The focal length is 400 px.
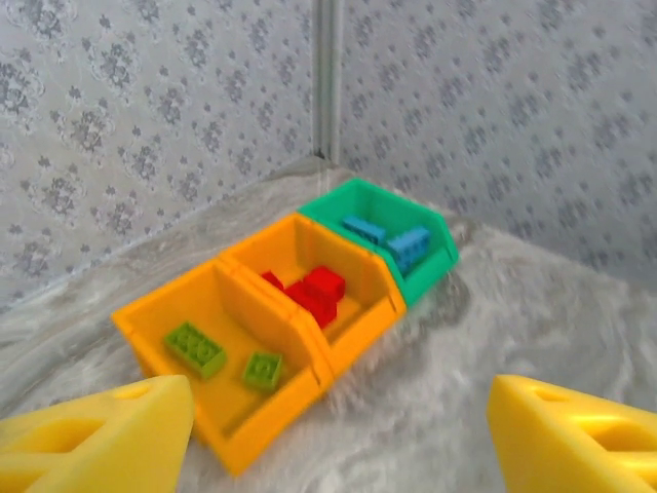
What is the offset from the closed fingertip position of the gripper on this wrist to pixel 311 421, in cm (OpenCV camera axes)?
(-2.2, 12.9, 28.6)

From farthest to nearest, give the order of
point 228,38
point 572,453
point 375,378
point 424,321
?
1. point 228,38
2. point 424,321
3. point 375,378
4. point 572,453

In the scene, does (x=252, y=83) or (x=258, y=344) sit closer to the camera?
(x=258, y=344)

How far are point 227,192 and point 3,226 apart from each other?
0.32 m

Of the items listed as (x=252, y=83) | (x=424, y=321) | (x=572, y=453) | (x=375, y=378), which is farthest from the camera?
(x=252, y=83)

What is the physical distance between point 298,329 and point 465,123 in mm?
465

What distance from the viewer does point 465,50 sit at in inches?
23.48

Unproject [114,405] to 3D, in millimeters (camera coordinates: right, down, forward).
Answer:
(-41, 29, 74)

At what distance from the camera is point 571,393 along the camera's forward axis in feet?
0.26

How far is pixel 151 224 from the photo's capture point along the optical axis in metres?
0.61

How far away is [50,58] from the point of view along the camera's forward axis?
43.2 cm

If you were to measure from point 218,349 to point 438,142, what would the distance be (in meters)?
0.50

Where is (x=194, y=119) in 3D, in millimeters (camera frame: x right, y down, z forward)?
(-207, -190, 598)

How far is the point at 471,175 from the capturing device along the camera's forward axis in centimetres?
68.7

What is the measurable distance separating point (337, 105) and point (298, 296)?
0.47 metres

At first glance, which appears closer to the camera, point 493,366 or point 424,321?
point 493,366

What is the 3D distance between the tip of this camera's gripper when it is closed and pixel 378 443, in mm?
310

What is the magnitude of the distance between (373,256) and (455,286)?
14.6cm

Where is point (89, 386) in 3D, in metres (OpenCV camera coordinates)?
(-0.245, 0.140, 0.400)

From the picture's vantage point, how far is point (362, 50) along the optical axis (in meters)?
0.70

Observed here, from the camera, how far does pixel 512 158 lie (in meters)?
0.63

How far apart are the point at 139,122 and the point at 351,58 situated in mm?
391

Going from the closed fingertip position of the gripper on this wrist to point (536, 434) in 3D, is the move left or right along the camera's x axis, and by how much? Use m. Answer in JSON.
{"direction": "right", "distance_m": 0.035}

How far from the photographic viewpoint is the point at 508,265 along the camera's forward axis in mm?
560

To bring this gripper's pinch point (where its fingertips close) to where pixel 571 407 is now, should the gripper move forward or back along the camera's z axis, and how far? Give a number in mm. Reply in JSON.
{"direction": "back", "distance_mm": 21}

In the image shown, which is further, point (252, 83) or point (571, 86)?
point (252, 83)

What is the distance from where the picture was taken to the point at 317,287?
0.47 metres
